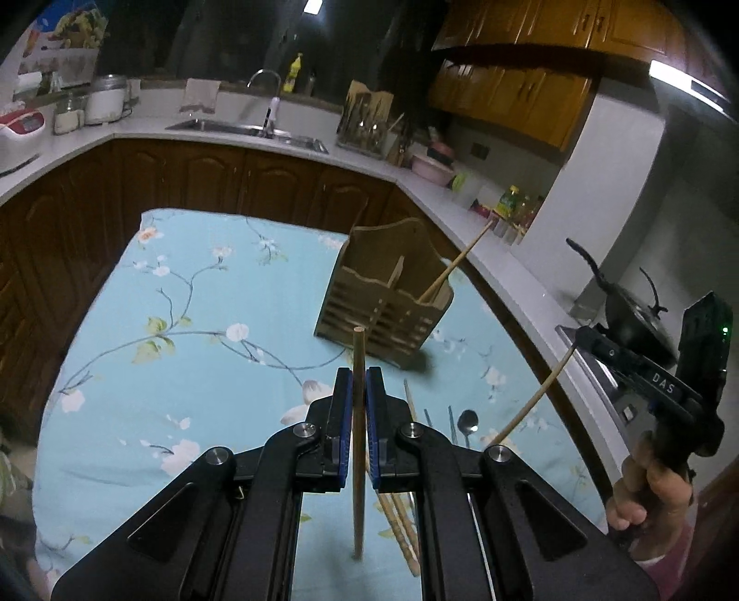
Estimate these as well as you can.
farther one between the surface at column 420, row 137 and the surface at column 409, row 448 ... The surface at column 420, row 137.
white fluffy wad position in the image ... White fluffy wad not visible.
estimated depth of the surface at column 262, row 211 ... 4.2ft.
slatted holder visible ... YES.
